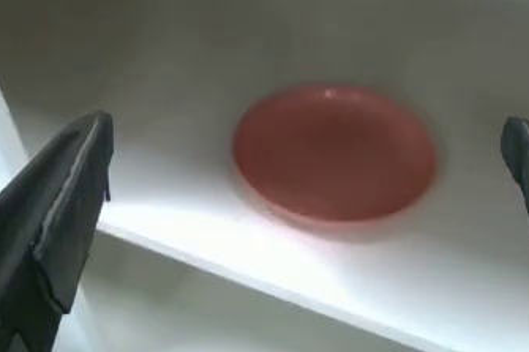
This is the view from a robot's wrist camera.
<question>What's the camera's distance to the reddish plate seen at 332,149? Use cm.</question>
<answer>The depth is 45.6 cm.</answer>
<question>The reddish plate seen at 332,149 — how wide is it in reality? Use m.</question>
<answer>0.172 m</answer>
